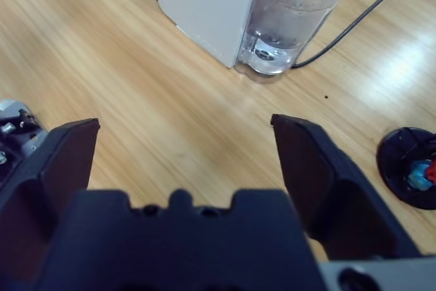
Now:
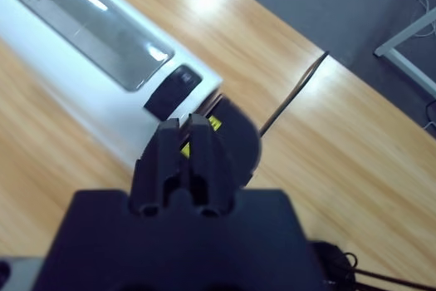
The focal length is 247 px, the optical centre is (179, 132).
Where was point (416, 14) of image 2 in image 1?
out of view
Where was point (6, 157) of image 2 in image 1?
[110, 39]
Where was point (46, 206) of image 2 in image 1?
[141, 76]
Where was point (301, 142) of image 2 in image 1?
[392, 40]
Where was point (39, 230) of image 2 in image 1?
[135, 93]
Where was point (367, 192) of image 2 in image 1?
out of view
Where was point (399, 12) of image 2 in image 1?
out of view
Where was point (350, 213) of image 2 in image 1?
out of view
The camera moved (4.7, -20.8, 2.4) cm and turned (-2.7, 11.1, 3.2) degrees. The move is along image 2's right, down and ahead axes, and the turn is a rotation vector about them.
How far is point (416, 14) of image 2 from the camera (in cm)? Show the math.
In image 1: out of view, so can't triangulate
Depth by eye: about 165.0 cm
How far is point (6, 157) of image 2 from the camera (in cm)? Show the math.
In image 1: (110, 39)
Lens distortion: small
Corrected for the turn = (110, 39) rotated by (2.7, -11.1, -3.2) degrees = (47, 23)
Shift in y = 23 - 157 = -134 px
Pixels from centre = 23 - 132 = -109 px
Depth = (focal length * move down - pixels from centre * move ahead) / shift = (247 * (-20.8) - (-109) * 2.4) / (-134) = (-5137.6 - (-261.6)) / (-134) = -4876 / (-134) = 36.4 cm
